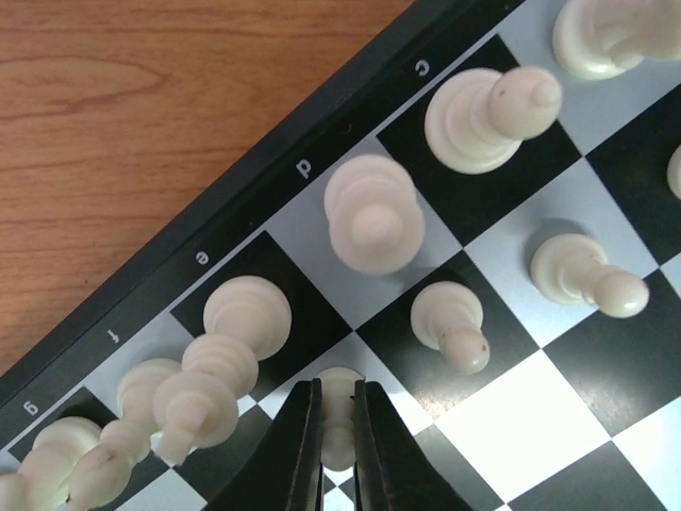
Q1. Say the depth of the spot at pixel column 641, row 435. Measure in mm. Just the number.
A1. 102

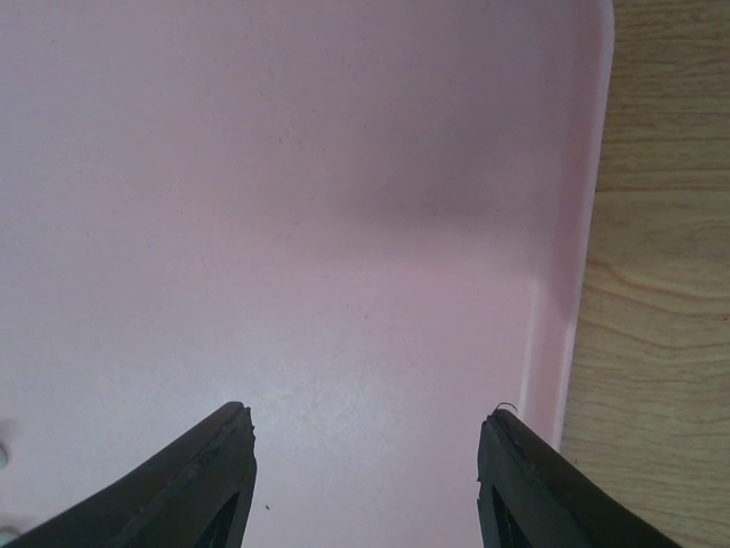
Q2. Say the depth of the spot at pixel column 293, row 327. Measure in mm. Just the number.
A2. 141

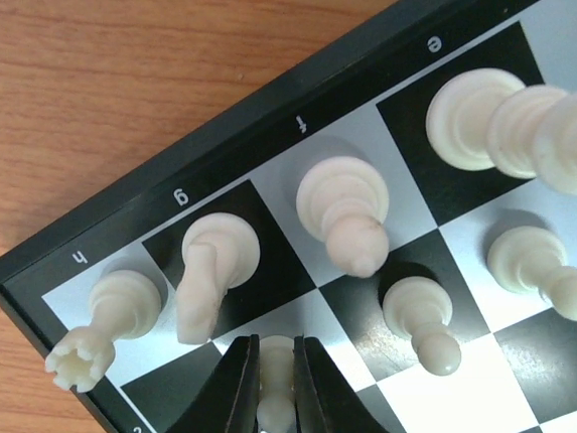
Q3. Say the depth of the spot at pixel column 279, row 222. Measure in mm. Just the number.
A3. 92

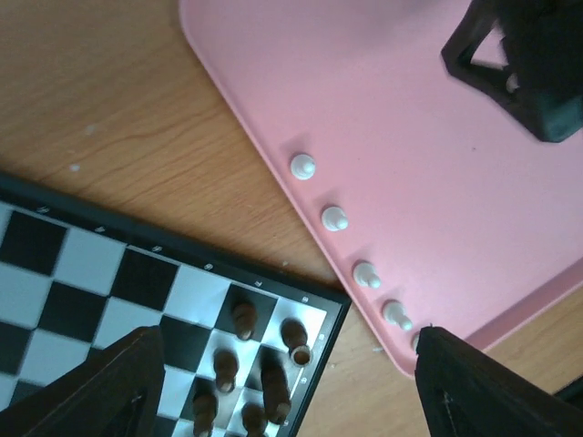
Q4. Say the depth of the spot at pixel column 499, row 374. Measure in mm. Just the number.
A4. 64

